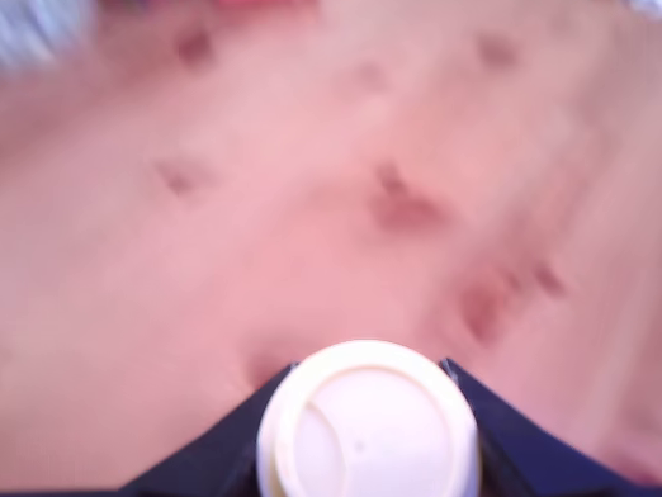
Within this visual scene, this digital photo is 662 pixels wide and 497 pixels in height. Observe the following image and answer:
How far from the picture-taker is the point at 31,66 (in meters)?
0.389

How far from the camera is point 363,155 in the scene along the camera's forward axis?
0.343 meters

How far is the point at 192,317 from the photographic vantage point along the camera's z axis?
26.4cm

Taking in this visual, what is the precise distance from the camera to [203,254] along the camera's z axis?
288mm

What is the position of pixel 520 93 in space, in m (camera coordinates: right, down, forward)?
(0.130, -0.107, 0.393)

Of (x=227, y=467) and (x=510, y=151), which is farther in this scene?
(x=510, y=151)

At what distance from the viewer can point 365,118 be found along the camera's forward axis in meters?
0.368

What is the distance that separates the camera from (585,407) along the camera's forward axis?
9.39 inches

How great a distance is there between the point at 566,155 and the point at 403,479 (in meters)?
0.310

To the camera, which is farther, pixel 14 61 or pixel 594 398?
pixel 14 61

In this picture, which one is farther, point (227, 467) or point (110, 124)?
point (110, 124)

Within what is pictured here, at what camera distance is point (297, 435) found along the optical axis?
0.291 feet

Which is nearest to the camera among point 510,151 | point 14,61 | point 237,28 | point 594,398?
point 594,398

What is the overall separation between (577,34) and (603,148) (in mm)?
144

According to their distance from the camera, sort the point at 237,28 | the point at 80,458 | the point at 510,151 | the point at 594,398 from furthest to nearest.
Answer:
1. the point at 237,28
2. the point at 510,151
3. the point at 594,398
4. the point at 80,458

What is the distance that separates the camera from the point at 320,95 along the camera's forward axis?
0.381m

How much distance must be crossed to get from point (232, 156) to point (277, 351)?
0.135m

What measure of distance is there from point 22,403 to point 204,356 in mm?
73

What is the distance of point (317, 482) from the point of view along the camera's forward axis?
0.085 meters

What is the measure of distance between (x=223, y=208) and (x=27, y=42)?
8.67 inches

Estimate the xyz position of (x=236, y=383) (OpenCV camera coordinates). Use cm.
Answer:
(-4.0, 5.7, 24.2)

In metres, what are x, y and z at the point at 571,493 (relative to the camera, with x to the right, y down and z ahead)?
(0.027, 0.028, 0.064)

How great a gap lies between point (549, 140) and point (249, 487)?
0.327 m
